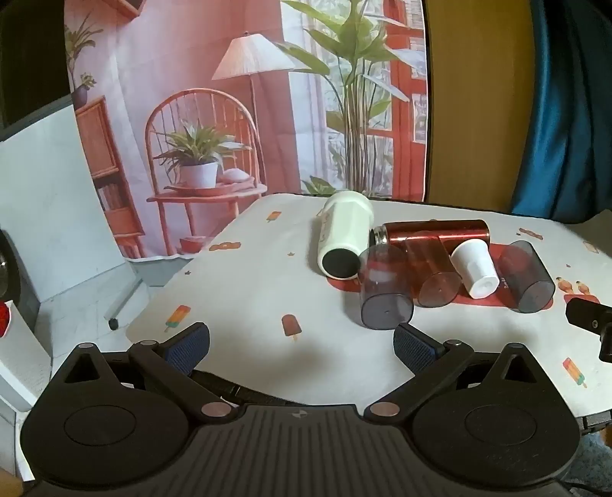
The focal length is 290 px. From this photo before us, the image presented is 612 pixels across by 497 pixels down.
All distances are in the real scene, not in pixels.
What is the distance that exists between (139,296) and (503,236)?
1394 mm

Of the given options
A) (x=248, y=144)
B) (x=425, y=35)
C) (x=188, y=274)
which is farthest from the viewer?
(x=248, y=144)

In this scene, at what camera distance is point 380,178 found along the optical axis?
2.653 feet

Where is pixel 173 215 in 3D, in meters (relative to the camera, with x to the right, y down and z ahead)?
(-0.472, -0.157, 0.972)

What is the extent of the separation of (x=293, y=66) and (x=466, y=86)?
1.511 ft

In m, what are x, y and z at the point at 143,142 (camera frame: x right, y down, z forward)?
(-0.537, -0.394, 0.810)

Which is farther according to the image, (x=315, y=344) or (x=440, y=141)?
(x=440, y=141)

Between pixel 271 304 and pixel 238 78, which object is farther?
pixel 238 78

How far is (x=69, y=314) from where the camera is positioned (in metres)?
1.12

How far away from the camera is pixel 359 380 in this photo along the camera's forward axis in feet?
0.92

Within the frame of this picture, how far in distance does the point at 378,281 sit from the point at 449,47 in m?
0.67

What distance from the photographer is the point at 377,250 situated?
36.7cm

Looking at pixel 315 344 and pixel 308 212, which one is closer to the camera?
pixel 315 344

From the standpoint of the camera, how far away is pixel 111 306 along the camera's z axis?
1096 mm

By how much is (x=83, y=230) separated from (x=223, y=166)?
1030mm

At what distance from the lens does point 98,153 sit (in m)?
0.83

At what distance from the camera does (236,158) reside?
0.83m

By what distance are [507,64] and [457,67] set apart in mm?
146

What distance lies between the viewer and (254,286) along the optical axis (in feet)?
1.39

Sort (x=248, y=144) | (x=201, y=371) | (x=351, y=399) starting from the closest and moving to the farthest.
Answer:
(x=351, y=399) < (x=201, y=371) < (x=248, y=144)

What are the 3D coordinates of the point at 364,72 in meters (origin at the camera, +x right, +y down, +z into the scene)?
(0.169, -0.500, 0.640)

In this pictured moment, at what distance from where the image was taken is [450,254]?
39.6cm

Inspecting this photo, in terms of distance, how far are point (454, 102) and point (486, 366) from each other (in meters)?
0.77
